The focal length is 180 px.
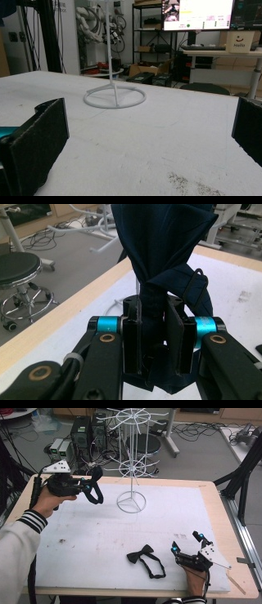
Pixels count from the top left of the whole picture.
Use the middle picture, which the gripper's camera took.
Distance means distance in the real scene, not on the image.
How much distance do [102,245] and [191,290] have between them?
2.124 metres

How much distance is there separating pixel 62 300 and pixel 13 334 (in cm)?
39.6

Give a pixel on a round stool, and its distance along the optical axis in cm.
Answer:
[8, 269], 94.5 cm

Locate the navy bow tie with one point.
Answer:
(164, 241)

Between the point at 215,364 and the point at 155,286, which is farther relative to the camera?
the point at 155,286

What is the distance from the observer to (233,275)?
484 millimetres

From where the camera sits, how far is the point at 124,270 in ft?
1.778

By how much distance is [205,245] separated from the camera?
6.562 ft

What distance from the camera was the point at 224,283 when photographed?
18.05 inches

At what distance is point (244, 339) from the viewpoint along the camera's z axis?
0.331 m

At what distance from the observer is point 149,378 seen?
9.5 centimetres

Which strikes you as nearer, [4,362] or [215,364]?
[215,364]

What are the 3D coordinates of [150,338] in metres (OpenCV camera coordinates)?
(0.011, 0.020, 0.098)

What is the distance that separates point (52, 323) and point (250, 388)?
15.92 inches

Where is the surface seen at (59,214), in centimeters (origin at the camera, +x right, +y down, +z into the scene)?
(-102.1, -124.6, 253.1)

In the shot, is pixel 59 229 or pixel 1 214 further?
pixel 59 229

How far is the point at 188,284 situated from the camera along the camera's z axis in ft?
0.314

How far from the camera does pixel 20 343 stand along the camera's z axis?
360 millimetres

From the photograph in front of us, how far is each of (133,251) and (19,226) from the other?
2.647m
